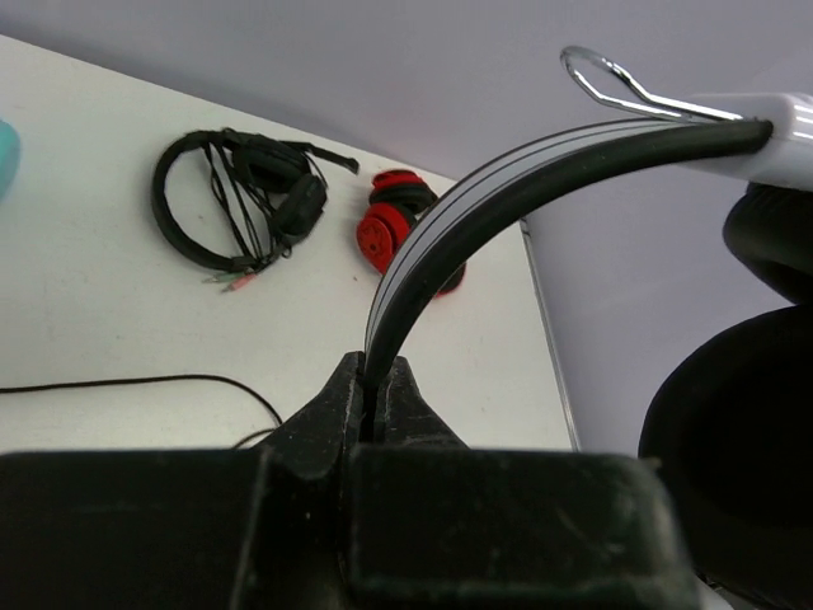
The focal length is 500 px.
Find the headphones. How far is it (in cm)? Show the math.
Location: (263, 165)
Opposite edges: (152, 187), (320, 216)
Span in pixels = √((320 - 152)² + (216 - 187)²) = 170 px
Real span ≈ 17.9 cm
Depth = focal length × real span / span in pixels = 500 × 17.9 / 170 = 52.6 cm
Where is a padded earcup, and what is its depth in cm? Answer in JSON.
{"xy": [729, 418], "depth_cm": 15.1}
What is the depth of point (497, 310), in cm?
82.4
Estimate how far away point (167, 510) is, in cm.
3.2
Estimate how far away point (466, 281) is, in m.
0.801
